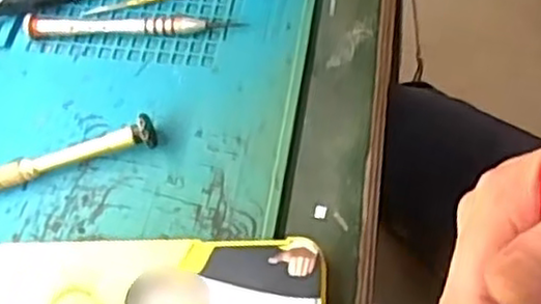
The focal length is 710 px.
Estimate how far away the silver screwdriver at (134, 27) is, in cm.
37.9
